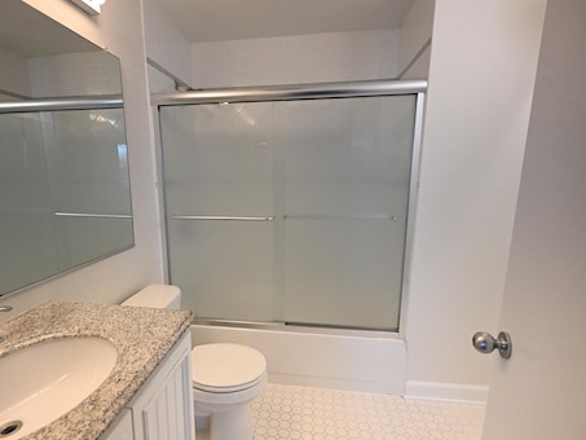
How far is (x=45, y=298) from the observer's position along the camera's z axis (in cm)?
110

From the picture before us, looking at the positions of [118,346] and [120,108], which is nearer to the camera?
[118,346]

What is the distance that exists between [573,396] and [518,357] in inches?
6.6

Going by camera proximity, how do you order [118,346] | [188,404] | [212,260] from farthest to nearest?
[212,260] → [188,404] → [118,346]

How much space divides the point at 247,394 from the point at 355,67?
91.2 inches

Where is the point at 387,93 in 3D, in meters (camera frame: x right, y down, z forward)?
(0.48, -0.66, 1.84)

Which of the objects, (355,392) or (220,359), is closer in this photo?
(220,359)

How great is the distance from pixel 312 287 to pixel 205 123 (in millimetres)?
1251

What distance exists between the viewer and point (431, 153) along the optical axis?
5.88 feet

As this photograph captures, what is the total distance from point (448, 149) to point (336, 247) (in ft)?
2.62

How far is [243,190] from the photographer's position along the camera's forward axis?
2098mm

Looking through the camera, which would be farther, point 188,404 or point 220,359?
point 220,359

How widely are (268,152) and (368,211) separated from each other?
0.71 meters

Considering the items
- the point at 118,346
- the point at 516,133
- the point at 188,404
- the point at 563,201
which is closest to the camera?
the point at 563,201

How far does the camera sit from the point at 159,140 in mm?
1990

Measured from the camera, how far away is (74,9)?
128 cm

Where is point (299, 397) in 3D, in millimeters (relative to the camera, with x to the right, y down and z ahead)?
(28, 1075, 1926)

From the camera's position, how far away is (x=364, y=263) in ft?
6.83

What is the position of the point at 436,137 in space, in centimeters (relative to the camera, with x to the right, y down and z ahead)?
(71, -41, 178)

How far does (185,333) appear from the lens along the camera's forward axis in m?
1.02

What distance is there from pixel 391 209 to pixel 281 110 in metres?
0.87

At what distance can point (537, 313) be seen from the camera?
29.4 inches

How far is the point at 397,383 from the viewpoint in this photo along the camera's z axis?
1.99 metres
